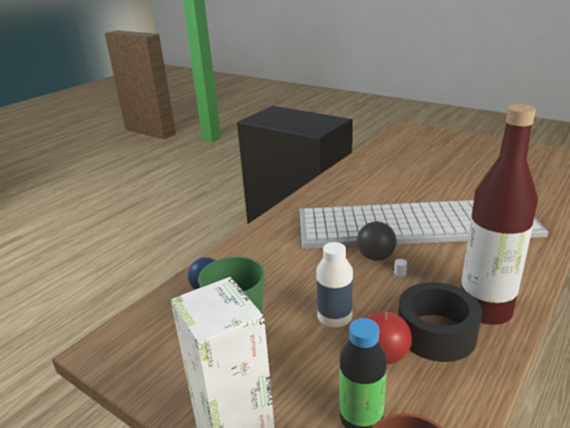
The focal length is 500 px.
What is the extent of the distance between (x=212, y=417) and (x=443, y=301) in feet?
1.261

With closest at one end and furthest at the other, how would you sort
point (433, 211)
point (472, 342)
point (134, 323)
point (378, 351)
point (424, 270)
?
1. point (378, 351)
2. point (472, 342)
3. point (134, 323)
4. point (424, 270)
5. point (433, 211)

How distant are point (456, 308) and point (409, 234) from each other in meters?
0.216

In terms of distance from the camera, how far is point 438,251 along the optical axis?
34.30 inches

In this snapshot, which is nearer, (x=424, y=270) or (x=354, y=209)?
(x=424, y=270)

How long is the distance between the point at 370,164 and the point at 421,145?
0.179 m

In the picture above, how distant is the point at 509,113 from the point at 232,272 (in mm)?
410

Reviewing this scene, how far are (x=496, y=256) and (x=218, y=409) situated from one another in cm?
40.3

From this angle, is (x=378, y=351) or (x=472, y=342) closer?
(x=378, y=351)

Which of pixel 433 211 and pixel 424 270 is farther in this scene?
pixel 433 211

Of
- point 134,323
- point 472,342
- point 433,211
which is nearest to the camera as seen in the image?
point 472,342

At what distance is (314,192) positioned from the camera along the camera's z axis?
3.593ft

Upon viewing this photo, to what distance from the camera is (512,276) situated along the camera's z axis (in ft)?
2.193

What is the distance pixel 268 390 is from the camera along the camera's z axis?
50.3 centimetres

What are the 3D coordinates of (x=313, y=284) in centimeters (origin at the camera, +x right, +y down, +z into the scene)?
(4.5, 11.4, 80.9)

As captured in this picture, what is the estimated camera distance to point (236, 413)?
49.3 cm

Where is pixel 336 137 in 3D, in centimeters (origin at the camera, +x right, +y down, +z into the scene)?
(19.0, -28.3, 186.7)

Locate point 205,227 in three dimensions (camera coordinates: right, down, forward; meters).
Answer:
(-0.400, 0.069, 2.519)

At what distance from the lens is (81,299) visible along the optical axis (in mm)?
2066

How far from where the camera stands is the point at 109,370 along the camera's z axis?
26.39 inches

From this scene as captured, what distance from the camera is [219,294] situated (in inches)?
19.23

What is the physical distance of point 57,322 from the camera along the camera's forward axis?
6.386ft

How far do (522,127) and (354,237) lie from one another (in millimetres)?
374
